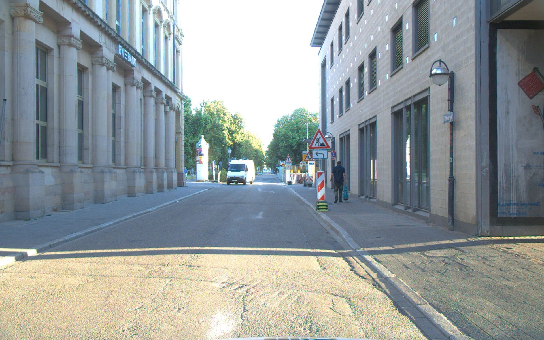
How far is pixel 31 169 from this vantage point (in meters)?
13.4

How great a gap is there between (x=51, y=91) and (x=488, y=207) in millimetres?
14289

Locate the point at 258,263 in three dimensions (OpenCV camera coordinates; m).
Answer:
(-0.30, 1.54, 7.71)

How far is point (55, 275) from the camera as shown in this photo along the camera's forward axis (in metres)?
6.99

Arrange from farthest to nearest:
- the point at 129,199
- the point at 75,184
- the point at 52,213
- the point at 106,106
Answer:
1. the point at 129,199
2. the point at 106,106
3. the point at 75,184
4. the point at 52,213

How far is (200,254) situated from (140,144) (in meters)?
17.8

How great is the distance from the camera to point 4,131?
13.0 meters

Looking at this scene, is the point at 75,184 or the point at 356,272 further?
the point at 75,184

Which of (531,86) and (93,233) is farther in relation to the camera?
(93,233)

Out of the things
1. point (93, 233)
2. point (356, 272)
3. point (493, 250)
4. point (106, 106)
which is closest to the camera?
point (356, 272)

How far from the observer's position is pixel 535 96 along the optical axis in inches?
368

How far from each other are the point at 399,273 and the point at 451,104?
5.33 m

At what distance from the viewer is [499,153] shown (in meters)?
9.31

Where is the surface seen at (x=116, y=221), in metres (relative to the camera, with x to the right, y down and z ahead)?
(-4.84, 1.58, 13.78)

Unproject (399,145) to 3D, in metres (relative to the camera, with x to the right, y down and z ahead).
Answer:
(4.26, -0.71, 15.80)

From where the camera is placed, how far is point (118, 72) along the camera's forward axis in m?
22.7

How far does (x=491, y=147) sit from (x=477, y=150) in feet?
0.91

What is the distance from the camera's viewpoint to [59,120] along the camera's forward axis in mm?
16292

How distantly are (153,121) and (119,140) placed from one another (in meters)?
4.69

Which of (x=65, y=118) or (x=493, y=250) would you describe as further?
(x=65, y=118)

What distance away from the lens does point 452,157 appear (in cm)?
1064

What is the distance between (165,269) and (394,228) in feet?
19.4

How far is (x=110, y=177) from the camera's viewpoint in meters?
19.8
